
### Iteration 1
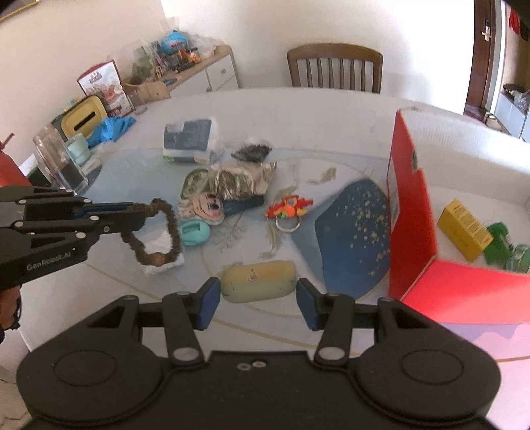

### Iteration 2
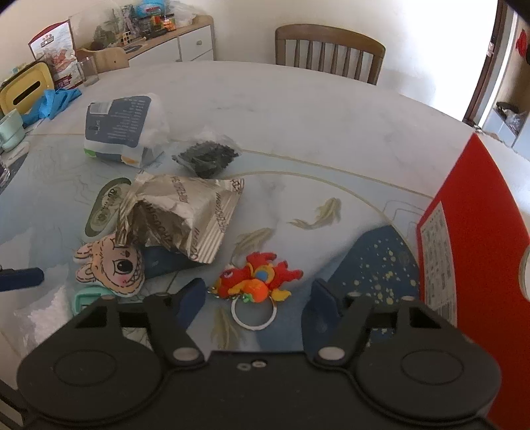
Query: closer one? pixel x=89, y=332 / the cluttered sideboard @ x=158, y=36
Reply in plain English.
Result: Pixel x=89, y=332 is closer.
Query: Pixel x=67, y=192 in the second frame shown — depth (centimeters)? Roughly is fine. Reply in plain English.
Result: 23 cm or so.
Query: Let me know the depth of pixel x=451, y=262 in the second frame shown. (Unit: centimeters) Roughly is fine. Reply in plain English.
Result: Maybe 12 cm.
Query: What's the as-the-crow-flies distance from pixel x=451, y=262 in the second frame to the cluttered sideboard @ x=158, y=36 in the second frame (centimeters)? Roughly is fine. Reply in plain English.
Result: Around 106 cm.
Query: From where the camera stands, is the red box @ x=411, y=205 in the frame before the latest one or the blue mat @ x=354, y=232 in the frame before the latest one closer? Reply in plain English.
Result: Should be the red box.
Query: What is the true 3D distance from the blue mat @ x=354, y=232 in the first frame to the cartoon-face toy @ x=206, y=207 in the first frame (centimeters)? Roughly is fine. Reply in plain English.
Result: roughly 18 cm
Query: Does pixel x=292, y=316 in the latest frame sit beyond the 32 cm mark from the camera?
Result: No.
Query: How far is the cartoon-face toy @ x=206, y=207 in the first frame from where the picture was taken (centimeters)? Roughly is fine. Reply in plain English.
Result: The depth is 30 cm.
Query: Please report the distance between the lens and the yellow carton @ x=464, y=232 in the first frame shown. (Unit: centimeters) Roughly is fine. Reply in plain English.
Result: Its depth is about 20 cm.
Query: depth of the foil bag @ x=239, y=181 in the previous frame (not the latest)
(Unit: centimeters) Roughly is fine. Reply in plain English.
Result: The depth is 30 cm.
